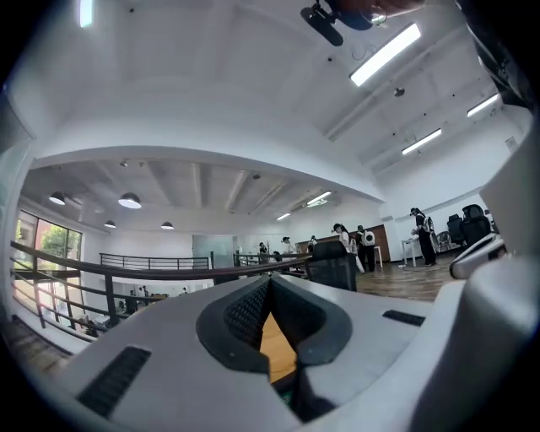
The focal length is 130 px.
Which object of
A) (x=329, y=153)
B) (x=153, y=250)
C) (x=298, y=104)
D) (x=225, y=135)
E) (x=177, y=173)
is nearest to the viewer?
(x=225, y=135)

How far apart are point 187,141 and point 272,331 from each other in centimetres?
168.9

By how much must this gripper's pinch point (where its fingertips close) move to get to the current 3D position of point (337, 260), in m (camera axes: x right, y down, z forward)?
(0.656, 0.395, 1.012)

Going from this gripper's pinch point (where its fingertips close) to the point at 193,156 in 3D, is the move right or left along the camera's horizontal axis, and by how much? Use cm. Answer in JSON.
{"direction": "left", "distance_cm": 82.6}

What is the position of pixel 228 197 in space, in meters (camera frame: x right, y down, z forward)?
(-1.860, -0.802, 5.586)

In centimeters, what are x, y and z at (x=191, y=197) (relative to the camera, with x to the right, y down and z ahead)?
(-340.1, -73.3, 501.4)

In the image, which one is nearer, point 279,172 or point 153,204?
point 279,172

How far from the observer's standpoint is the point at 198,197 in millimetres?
5039

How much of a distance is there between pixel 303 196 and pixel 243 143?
450.8cm

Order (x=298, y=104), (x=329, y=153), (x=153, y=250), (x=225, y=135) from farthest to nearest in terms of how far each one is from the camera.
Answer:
(x=153, y=250) > (x=329, y=153) > (x=298, y=104) > (x=225, y=135)

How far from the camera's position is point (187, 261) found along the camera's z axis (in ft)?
16.03

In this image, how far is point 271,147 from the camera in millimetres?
1636

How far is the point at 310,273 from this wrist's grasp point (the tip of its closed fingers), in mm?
1249

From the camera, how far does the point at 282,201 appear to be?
19.597 ft

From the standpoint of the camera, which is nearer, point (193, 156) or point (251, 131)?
point (193, 156)

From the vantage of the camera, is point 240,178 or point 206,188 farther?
point 206,188

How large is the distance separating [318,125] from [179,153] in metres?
2.98

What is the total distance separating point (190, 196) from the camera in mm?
4909

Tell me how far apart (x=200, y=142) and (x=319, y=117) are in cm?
259.2

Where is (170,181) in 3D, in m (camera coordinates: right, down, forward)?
(-3.488, -1.167, 3.785)

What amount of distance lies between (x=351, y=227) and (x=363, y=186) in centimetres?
231.3

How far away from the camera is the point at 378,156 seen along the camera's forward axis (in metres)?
3.07

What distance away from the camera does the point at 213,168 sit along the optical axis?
3754mm

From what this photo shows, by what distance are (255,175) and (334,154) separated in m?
1.94

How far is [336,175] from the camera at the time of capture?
7.297ft

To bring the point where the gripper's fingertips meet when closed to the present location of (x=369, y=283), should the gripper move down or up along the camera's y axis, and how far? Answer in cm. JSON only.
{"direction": "down", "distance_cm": 161.5}

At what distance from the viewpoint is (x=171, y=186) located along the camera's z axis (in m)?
4.05
